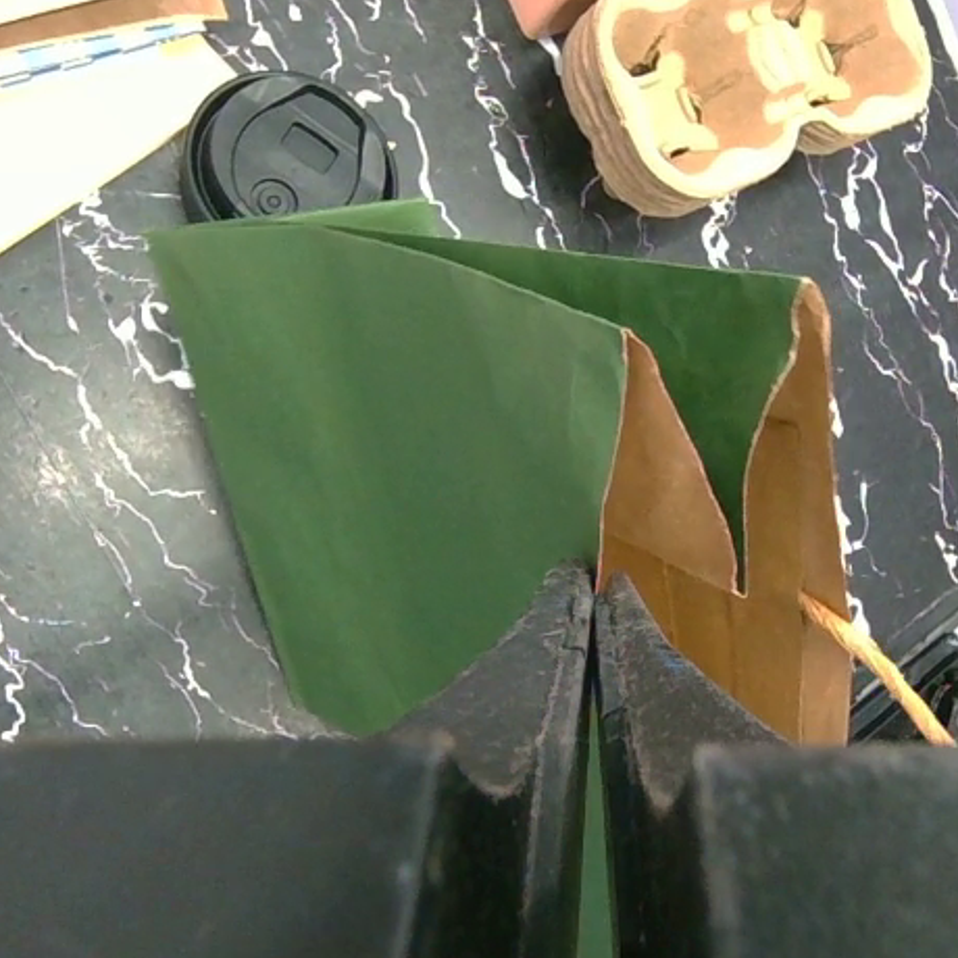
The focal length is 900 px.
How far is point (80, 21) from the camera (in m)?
0.342
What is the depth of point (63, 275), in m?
0.366
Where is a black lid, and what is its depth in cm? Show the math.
Pixel: (286, 146)
Edges: (186, 151), (381, 133)
Size in pixels = sqrt((381 - 186)^2 + (151 - 133)^2) = 196 px
Physical size: about 7.9 cm
Depth = focal length * physical size / size in pixels = 900 * 7.9 / 196 = 36.3 cm
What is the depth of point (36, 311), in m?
0.360
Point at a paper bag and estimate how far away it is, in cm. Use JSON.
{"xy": [494, 411], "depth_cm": 17.1}
